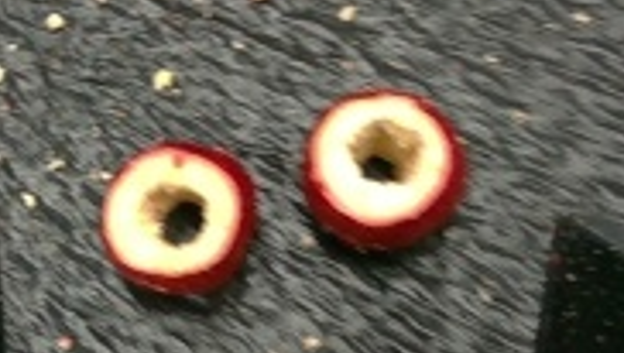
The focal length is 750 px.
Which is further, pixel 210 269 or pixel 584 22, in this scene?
pixel 584 22

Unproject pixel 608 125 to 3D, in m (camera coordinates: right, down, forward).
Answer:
(0.057, -0.010, 0.156)

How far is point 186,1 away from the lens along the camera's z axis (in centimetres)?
17.0

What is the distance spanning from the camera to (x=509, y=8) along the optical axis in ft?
0.545

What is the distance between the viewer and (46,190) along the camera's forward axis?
15.8 centimetres

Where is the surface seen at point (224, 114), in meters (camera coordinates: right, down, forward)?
(-0.020, -0.014, 0.164)

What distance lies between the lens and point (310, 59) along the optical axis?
16.7cm

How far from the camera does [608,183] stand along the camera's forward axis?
15.2 cm

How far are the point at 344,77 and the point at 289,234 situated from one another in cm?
3.7

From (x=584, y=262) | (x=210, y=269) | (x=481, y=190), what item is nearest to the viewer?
(x=584, y=262)

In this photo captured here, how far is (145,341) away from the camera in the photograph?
147 mm

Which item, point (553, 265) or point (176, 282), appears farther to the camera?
point (176, 282)

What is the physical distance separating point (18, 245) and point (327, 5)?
0.087 metres

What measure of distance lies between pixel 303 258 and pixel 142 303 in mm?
34

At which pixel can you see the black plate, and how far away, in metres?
(577,39), 0.162 metres

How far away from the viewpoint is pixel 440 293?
0.149 metres

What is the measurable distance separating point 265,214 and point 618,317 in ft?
0.268

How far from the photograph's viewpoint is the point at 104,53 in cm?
16.7
